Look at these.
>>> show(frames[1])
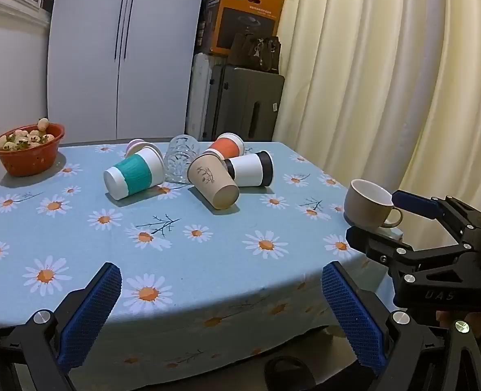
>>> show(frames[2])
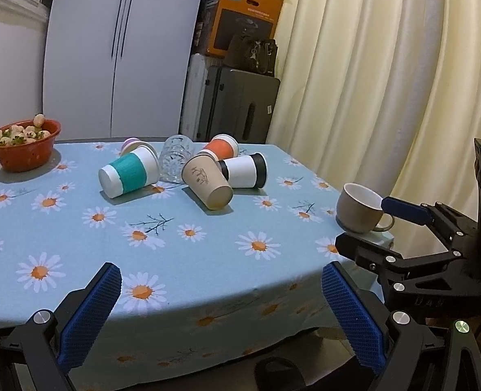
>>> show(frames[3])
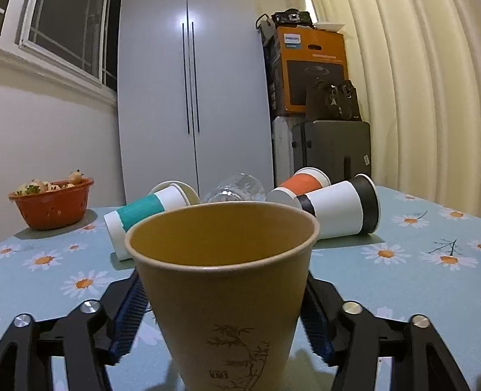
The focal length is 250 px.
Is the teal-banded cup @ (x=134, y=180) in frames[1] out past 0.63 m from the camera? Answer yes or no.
no
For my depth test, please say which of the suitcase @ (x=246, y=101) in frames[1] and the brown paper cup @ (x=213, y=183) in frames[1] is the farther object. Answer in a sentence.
I'd go with the suitcase.
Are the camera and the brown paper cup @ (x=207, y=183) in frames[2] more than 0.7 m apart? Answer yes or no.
no
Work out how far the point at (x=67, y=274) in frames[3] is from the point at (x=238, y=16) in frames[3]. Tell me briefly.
About 1.813 m.
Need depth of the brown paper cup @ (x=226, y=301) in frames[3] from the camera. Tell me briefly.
About 0.062 m.
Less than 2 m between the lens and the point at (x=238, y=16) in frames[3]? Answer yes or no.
yes
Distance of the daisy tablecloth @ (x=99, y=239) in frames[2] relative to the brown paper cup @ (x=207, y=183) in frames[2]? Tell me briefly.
Around 0.190 m.
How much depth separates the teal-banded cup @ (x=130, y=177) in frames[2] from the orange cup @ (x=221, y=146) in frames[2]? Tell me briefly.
Close to 0.162 m.
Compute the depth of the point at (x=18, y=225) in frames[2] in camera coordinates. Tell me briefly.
Estimated at 0.262 m.
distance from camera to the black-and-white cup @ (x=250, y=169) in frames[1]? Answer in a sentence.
Its depth is about 0.476 m.
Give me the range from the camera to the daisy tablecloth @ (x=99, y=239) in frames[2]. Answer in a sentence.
The camera is 0.298 m from the daisy tablecloth @ (x=99, y=239) in frames[2].
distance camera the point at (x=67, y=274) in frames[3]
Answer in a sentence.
I'd estimate 0.211 m.
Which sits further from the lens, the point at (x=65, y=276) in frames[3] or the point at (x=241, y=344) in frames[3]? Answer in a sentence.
The point at (x=65, y=276) in frames[3] lies farther out.
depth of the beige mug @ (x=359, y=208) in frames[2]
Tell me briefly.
Depth: 0.426 m.
